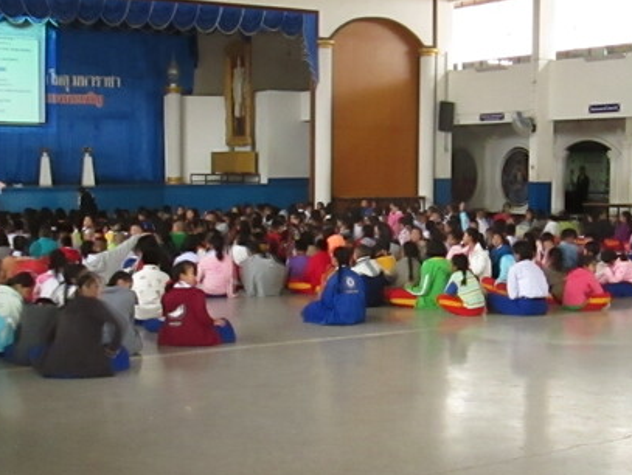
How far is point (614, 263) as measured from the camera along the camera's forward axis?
12110 millimetres

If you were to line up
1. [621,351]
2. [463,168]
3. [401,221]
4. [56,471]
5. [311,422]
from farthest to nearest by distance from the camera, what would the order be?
[463,168] → [401,221] → [621,351] → [311,422] → [56,471]

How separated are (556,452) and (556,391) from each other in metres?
1.47

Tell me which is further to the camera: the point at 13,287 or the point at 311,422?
the point at 13,287

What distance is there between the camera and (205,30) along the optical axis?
64.7ft

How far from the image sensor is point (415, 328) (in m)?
9.43

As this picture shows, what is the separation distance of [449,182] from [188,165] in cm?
571

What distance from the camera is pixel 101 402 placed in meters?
6.46

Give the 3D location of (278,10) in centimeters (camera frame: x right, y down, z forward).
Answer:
(-72, -441, 2038)

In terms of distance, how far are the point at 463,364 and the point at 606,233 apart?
8066mm

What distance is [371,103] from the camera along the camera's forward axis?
2201 cm

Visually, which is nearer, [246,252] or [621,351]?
[621,351]

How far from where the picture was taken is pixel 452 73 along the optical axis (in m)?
22.8

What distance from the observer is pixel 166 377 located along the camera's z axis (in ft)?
23.7

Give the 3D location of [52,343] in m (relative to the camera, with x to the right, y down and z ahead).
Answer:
(-1.82, 0.74, 7.28)

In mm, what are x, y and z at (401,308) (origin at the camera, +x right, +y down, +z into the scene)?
(889, 735, 10805)

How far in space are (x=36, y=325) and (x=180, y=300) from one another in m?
1.30

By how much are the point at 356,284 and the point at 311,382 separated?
2775 millimetres

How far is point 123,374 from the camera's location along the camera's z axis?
734 cm

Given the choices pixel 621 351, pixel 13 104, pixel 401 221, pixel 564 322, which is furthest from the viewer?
pixel 13 104

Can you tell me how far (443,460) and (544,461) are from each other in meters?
0.50

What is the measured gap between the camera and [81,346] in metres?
7.19

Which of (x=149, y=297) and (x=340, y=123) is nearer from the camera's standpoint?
(x=149, y=297)
